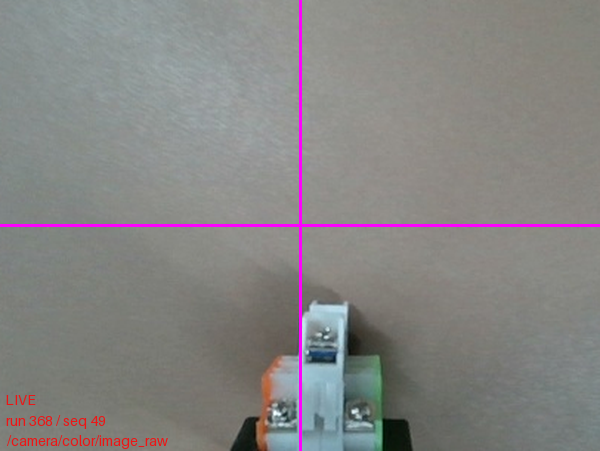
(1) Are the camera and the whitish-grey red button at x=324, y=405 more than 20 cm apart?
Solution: No.
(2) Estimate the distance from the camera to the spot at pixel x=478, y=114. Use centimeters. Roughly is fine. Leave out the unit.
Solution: 17
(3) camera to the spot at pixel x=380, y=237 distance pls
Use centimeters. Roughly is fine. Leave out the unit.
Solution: 17
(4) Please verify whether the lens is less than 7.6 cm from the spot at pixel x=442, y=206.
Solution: No.
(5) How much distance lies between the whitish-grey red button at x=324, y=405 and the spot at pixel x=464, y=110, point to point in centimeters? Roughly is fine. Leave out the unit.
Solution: 9
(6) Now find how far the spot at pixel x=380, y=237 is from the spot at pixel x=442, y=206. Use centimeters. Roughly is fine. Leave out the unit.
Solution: 2
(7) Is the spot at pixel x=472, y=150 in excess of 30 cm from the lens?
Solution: No.
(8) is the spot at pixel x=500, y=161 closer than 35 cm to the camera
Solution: Yes.
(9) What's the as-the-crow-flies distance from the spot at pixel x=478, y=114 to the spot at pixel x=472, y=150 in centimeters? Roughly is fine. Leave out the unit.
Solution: 1
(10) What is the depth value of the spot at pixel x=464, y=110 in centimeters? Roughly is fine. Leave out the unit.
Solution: 17
